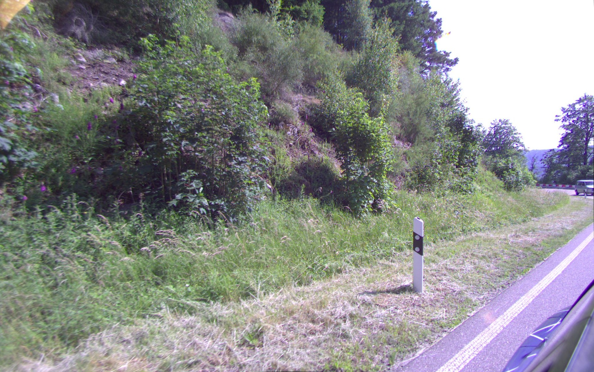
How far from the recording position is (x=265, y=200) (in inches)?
270

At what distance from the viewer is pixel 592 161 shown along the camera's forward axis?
60945 millimetres

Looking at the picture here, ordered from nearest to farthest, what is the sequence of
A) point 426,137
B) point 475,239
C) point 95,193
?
point 95,193
point 475,239
point 426,137

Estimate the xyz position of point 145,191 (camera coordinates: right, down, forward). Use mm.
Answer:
(-2734, 154, 5696)

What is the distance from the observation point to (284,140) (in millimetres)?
10185

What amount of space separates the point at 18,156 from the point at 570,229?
14248 millimetres

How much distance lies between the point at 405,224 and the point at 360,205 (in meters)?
1.25

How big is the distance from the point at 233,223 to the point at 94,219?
235cm

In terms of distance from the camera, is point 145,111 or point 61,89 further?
point 61,89

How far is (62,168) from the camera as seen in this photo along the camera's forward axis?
17.8ft

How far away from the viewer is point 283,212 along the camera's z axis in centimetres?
707

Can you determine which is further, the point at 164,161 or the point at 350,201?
the point at 350,201

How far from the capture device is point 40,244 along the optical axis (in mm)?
4068

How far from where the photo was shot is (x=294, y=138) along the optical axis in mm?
10385

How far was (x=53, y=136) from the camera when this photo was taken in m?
5.92

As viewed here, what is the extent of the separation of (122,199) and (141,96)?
1920 mm

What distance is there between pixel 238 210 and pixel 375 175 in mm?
4019

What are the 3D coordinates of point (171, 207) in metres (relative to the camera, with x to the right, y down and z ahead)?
(-2.18, 0.43, 5.52)

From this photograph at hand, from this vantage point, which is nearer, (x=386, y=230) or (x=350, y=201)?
(x=386, y=230)

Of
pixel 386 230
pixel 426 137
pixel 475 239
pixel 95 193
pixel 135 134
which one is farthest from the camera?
pixel 426 137

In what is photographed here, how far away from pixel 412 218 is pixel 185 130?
22.6 feet

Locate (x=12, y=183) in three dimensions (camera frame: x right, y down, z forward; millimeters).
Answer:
(-4434, 13, 4860)

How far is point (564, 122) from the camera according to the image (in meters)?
75.3
